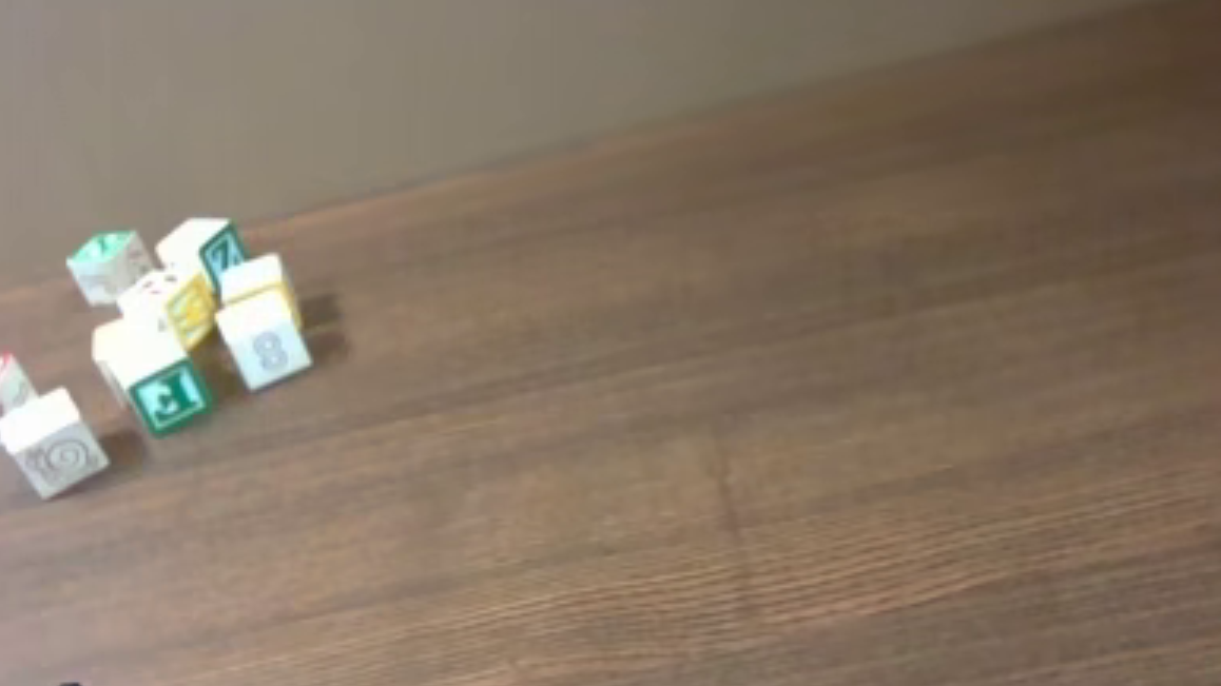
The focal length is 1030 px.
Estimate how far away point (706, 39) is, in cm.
59.3
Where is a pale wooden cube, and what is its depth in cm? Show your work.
Position in the image: (45, 437)
Edges: (27, 406), (74, 485)
Span in pixels = sqrt((74 - 27)**2 + (485 - 406)**2) = 92 px
Actual span ~ 3.8 cm
Distance from the camera = focal length * actual span / span in pixels = 1030 * 3.8 / 92 = 42.5 cm
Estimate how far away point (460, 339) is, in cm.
46.4
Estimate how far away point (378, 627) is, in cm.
33.3
